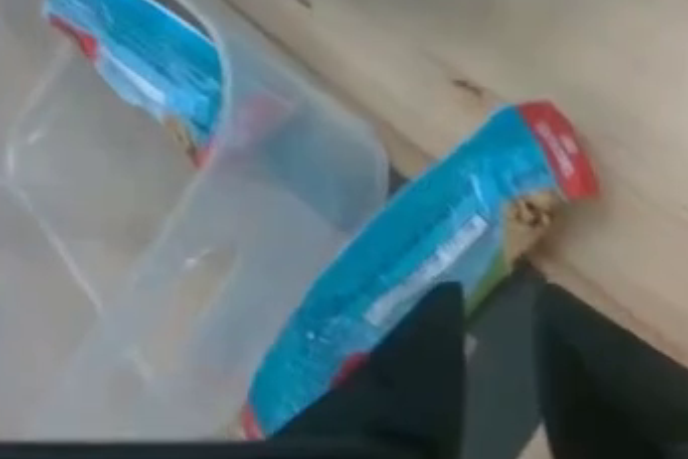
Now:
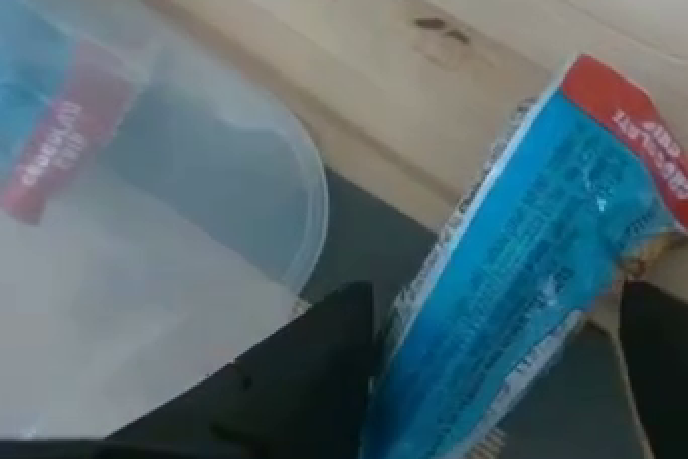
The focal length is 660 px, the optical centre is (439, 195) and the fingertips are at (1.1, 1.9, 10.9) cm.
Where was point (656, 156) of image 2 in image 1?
[559, 152]
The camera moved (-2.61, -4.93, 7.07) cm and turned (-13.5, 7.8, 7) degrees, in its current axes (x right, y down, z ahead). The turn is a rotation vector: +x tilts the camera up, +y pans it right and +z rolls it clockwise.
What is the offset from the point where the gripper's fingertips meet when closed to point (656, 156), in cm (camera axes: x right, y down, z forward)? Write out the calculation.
Match in image 1: (559, 152)
Lens distortion: small
With the camera's turn undone = (559, 152) rotated by (13.5, -7.8, -7) degrees = (455, -17)
Shift in x = 455 - 656 = -201 px
Pixels from centre = 455 - 439 = 16 px
Depth = (focal length × move right - pixels from centre × move ahead) / shift = (660 × (-2.61) - 16 × 7.07) / (-201) = (-1722.6 - 113.12) / (-201) = -1835.72 / (-201) = 9.1 cm
Right of the camera = (x - centre x) × depth / focal length = (656 - 439) × 9.1 / 660 = 3.0 cm
Down from the camera = (y - centre y) × depth / focal length = (156 - 195) × 9.1 / 660 = -0.5 cm
Offset = (right, down, depth) - fingertips = (3.0, -0.5, 9.1) - (1.1, 1.9, 10.9) = (1.9, -2.4, -1.8) cm
Between the fingers? no
